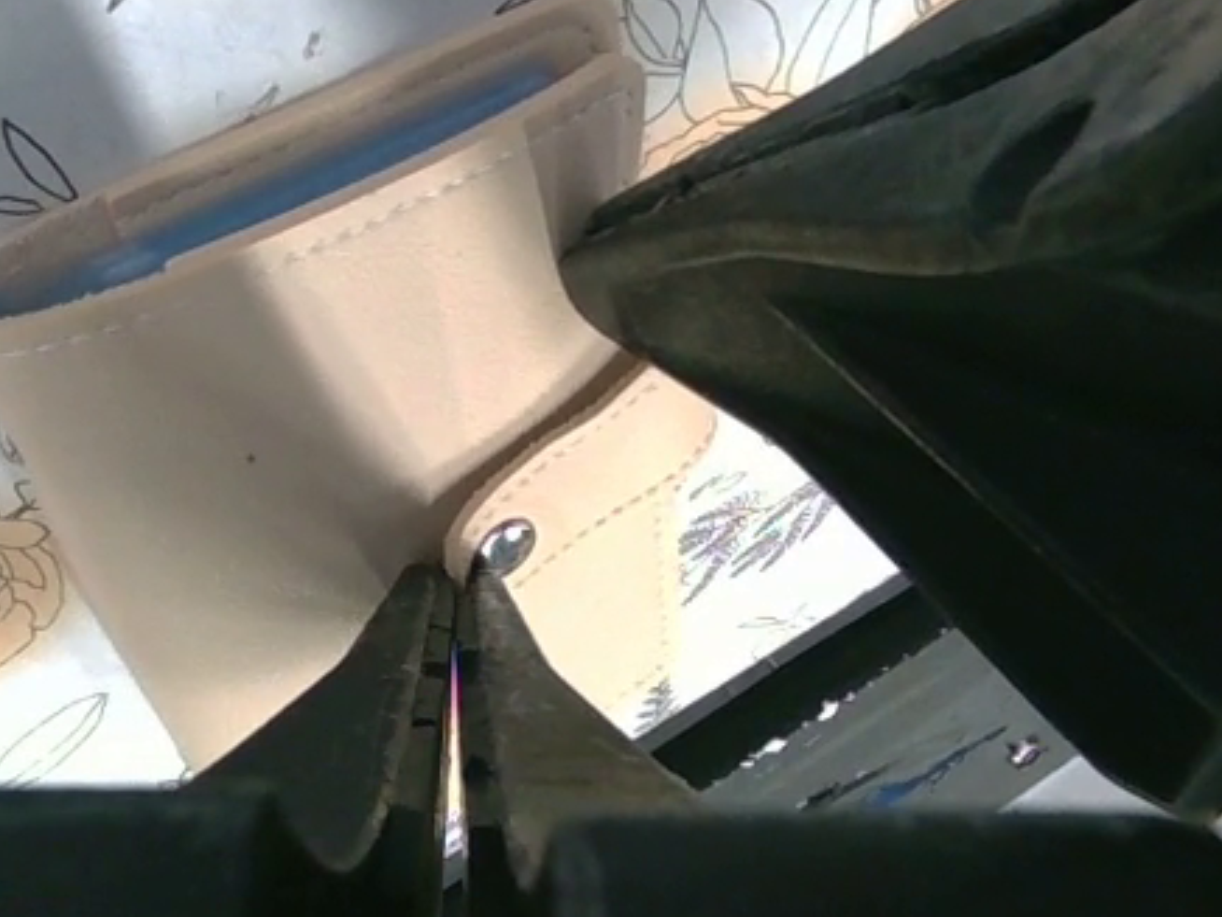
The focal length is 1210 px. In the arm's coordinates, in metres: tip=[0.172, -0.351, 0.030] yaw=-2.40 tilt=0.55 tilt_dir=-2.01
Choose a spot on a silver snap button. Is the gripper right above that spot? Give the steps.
Silver snap button: pixel (508, 545)
Going straight down, the gripper lands at: (383, 503)
Gap right in the image ≈ 0.006 m
Gap up in the image ≈ 0.007 m (measured parallel to the ground, though from here the point appears below the landing spot)
Image right, in the arm's axes = (cos(yaw), sin(yaw)) = (cos(-2.40), sin(-2.40)) = (-0.737, -0.675)
Image up, in the arm's axes = (-sin(yaw), cos(yaw)) = (0.675, -0.737)
Move = gap right × image right + gap up × image up = 0.006 × (-0.737, -0.675) + 0.007 × (0.675, -0.737) = (0.000, -0.009) m
Target = tip + move = (0.172, -0.351) + (0.000, -0.009) = (0.172, -0.360) m
Distance to move = √(0.000² + (-0.009)²) = 0.009 m
Lined up (within 0.02 m)? 0.009 < 0.02, so yes
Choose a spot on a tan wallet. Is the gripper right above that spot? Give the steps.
Tan wallet: pixel (334, 405)
Going straight down, the gripper lands at: (383, 503)
Gap right in the image ≈ -0.014 m
Gap up in the image ≈ 0.034 m
Image right, in the arm's axes = (cos(yaw), sin(yaw)) = (cos(-2.40), sin(-2.40)) = (-0.737, -0.675)
Image up, in the arm's axes = (-sin(yaw), cos(yaw)) = (0.675, -0.737)
Move = gap right × image right + gap up × image up = -0.014 × (-0.737, -0.675) + 0.034 × (0.675, -0.737) = (0.033, -0.016) m
Target = tip + move = (0.172, -0.351) + (0.033, -0.016) = (0.205, -0.367) m
Distance to move = √(0.033² + (-0.016)²) = 0.037 m
Lined up (within 0.02 m)? 0.037 ≥ 0.02, so no
